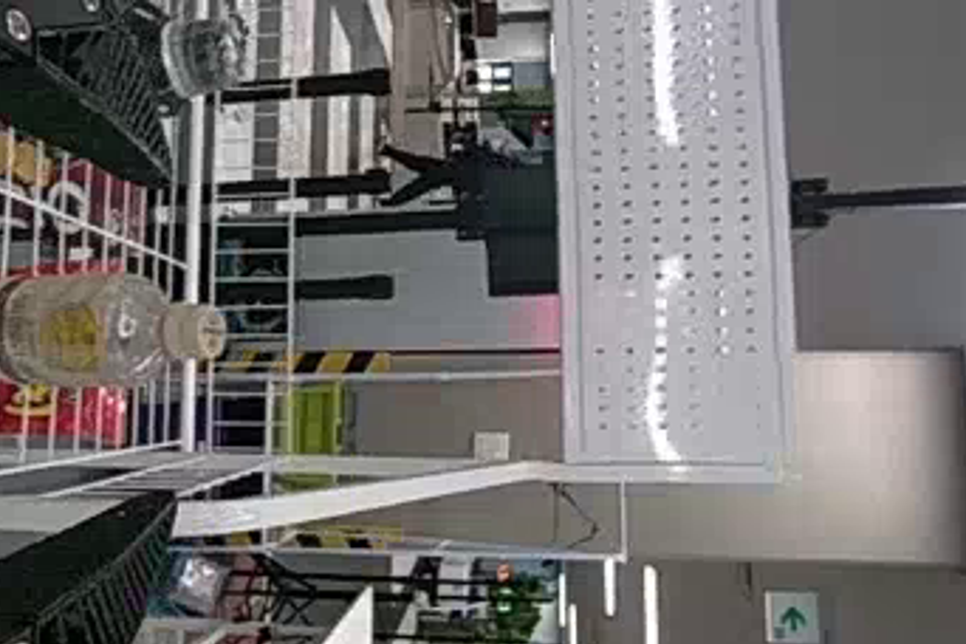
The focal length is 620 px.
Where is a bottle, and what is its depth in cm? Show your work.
Position in the image: (83, 331)
Edges: (98, 275), (98, 385)
Size in the image = 385 − 275 = 110 px
True size ≈ 5.8 cm
Distance = focal length × true size ÷ size in the image = 620 × 5.8 ÷ 110 = 32.7 cm
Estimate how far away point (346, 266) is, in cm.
237.0
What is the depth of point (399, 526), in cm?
213.5
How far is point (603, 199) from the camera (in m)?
0.534
